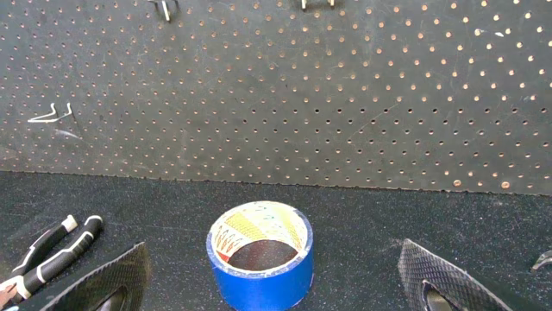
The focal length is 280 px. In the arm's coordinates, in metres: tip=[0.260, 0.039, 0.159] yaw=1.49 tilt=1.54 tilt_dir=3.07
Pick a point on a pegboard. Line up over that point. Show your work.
Pegboard: pixel (366, 93)
Spot straight below the gripper: below the picture
Gap right in the picture ≈ 0.094 m
Gap up in the picture ≈ 0.237 m
Picture right, in the arm's axes = (cos(yaw), sin(yaw)) = (cos(1.49), sin(1.49)) = (0.081, 0.997)
Picture up, in the arm's axes = (-sin(yaw), cos(yaw)) = (-0.997, 0.081)
Move = gap right · picture right + gap up · picture up = 0.094 · (0.081, 0.997) + 0.237 · (-0.997, 0.081) = (-0.229, 0.113) m
New position = tip + move = (0.260, 0.039) + (-0.229, 0.113) = (0.031, 0.152) m
Length of the move = √((-0.229)² + 0.113²) = 0.255 m
Lined up already (within 0.02 m)? 0.255 ≥ 0.02, so no
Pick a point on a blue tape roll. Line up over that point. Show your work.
Blue tape roll: pixel (271, 289)
Spot straight below the gripper: below the picture
Gap right in the picture ≈ -0.013 m
Gap up in the picture ≈ 0.063 m
Picture right, in the arm's axes = (cos(yaw), sin(yaw)) = (cos(1.49), sin(1.49)) = (0.081, 0.997)
Picture up, in the arm's axes = (-sin(yaw), cos(yaw)) = (-0.997, 0.081)
Move = gap right · picture right + gap up · picture up = -0.013 · (0.081, 0.997) + 0.063 · (-0.997, 0.081) = (-0.064, -0.008) m
New position = tip + move = (0.260, 0.039) + (-0.064, -0.008) = (0.196, 0.031) m
Length of the move = √((-0.064)² + (-0.008)²) = 0.064 m
Lined up already (within 0.02 m)? 0.064 ≥ 0.02, so no
